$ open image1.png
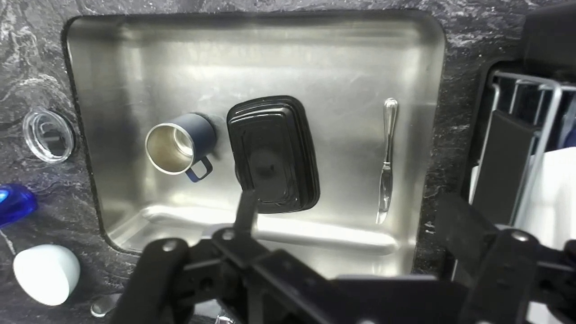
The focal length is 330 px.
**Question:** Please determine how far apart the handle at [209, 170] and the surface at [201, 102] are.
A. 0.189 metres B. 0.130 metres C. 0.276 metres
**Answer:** B.

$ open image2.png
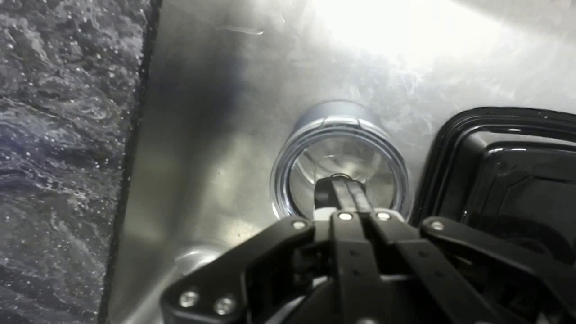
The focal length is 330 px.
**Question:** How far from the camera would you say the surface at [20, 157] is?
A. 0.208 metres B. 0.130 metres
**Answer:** A.

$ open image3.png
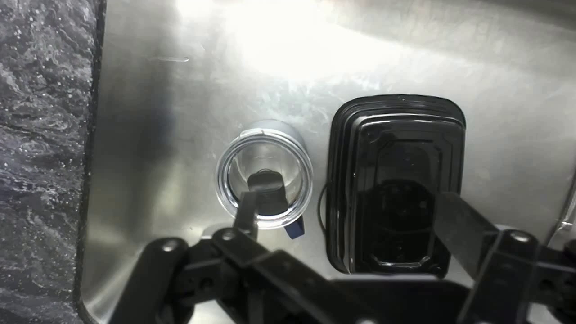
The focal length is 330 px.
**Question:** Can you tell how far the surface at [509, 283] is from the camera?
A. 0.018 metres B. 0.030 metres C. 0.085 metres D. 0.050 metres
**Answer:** C.

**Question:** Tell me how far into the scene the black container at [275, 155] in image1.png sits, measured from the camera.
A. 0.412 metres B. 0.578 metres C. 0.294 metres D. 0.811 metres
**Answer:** B.

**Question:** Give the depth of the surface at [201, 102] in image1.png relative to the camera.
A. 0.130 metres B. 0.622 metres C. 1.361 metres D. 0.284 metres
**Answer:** B.

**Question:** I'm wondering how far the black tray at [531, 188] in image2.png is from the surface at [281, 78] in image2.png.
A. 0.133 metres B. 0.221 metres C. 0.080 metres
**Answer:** B.

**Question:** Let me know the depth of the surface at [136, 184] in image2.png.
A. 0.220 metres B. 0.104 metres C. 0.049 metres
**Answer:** A.

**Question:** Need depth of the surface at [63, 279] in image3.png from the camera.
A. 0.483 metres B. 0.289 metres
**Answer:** B.

